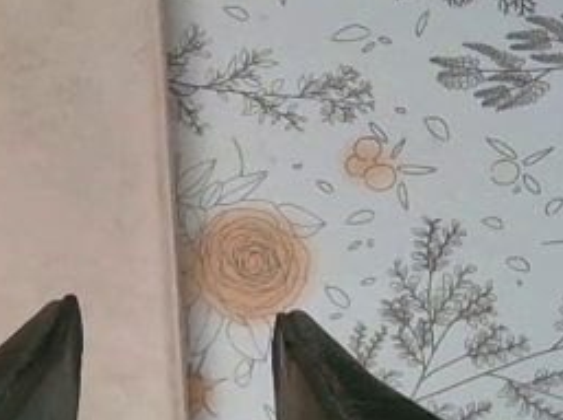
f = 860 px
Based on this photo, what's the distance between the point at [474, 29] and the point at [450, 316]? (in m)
0.090
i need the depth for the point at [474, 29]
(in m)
0.260
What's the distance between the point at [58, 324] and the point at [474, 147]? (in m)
0.171
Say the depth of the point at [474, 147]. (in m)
0.268
